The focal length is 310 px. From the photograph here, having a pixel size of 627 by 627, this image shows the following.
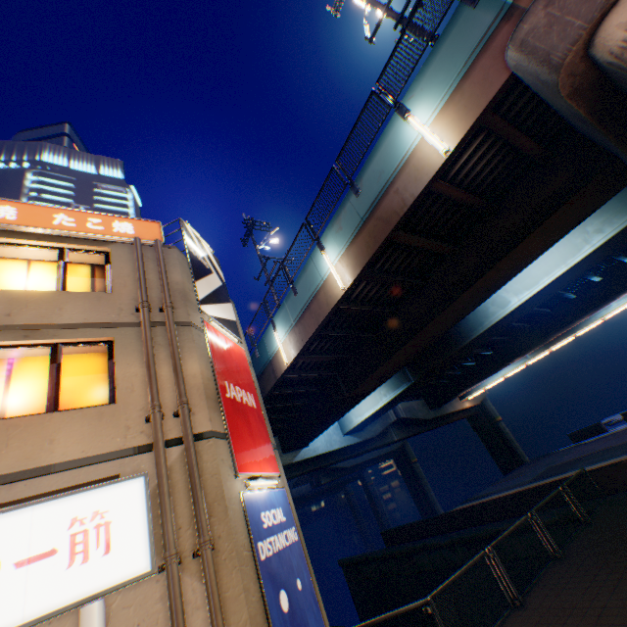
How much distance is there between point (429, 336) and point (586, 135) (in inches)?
316

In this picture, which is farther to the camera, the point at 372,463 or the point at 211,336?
the point at 372,463

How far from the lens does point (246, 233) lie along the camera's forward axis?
766 inches

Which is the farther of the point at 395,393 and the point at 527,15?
the point at 395,393

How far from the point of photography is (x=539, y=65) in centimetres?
555

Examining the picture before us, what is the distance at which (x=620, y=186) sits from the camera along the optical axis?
902 cm

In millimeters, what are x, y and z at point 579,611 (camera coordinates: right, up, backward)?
(5266, -5906, -6207)

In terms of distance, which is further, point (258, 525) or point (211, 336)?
point (211, 336)

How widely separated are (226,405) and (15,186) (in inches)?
2188

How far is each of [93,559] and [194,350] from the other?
4.24 m

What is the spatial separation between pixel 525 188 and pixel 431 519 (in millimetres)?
17723

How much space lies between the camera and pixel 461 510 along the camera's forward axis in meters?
16.4

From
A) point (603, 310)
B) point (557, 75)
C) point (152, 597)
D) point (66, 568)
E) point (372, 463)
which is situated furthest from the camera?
point (372, 463)

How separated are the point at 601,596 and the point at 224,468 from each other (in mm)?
8118

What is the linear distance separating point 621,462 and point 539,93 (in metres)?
12.9

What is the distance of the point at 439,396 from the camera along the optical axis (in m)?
30.3

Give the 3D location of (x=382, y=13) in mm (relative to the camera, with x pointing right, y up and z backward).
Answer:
(2220, 9653, -10078)

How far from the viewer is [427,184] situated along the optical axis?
8.27 metres

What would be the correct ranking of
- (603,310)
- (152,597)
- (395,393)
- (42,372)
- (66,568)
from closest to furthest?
(66,568) → (152,597) → (42,372) → (395,393) → (603,310)

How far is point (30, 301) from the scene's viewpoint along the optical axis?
6.86m

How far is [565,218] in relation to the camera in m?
9.38

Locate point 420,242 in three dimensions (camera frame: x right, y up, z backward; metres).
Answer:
(3.46, 2.29, -10.10)

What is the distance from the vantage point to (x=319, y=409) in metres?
18.1
